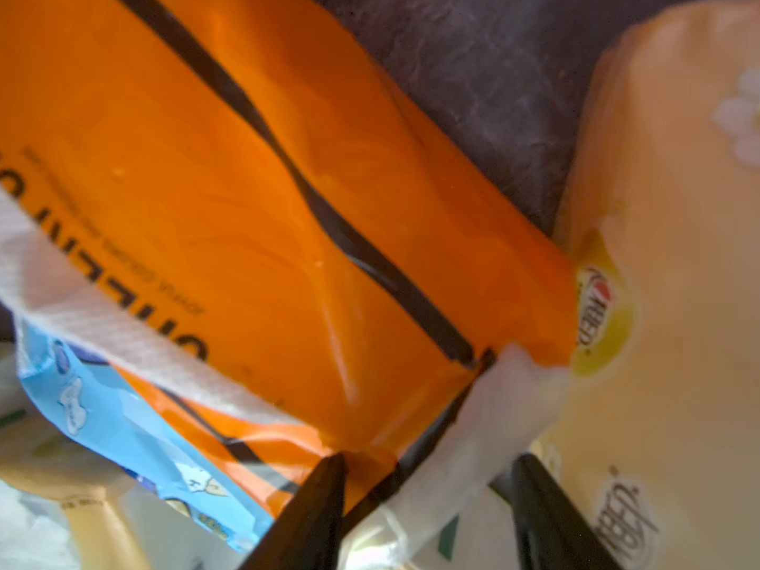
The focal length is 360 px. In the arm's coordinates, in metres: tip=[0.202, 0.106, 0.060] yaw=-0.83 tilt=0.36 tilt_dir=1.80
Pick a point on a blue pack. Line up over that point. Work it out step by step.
Blue pack: pixel (78, 392)
Going straight down, the gripper lands at: (425, 477)
Offset right in the image ≈ -0.138 m
Offset up in the image ≈ -0.004 m
Image right, in the arm's axes = (cos(yaw), sin(yaw)) = (cos(-0.83), sin(-0.83)) = (0.675, -0.738)
Image up, in the arm's axes = (-sin(yaw), cos(yaw)) = (0.738, 0.675)
Move = offset right × image right + offset up × image up = -0.138 × (0.675, -0.738) + (-0.004) × (0.738, 0.675) = (-0.096, 0.099) m
New position = tip + move = (0.202, 0.106) + (-0.096, 0.099) = (0.106, 0.205) m
Length of the move = √((-0.096)² + 0.099²) = 0.138 m
Lined up to begin with (within 0.02 m)? 0.138 ≥ 0.02, so no
